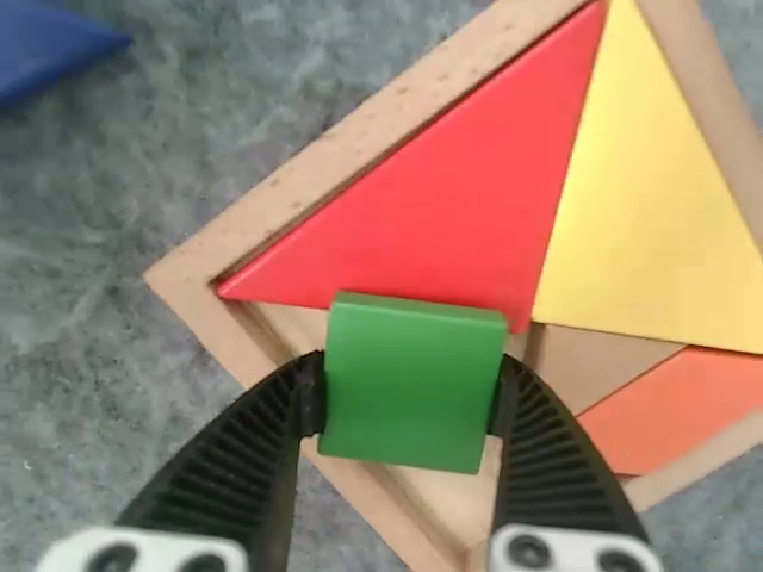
Input: Suppose the photo is turned upside down. Does the green square end up nearer the bottom than the red triangle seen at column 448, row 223?
Output: no
Input: If a loop walks image rows from top to bottom, which of the red triangle or the green square does it hit first?
Output: the red triangle
